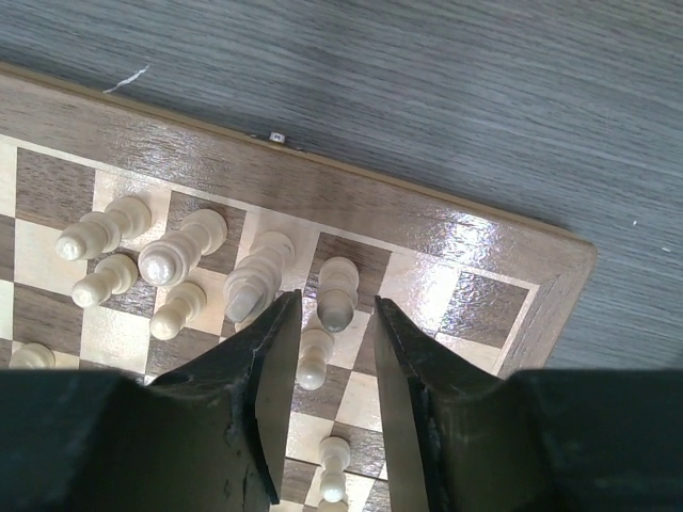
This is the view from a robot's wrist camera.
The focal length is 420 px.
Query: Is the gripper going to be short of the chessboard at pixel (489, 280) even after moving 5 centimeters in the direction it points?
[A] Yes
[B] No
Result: [B] No
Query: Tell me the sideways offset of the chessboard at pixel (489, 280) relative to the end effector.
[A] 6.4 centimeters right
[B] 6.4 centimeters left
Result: [A] 6.4 centimeters right
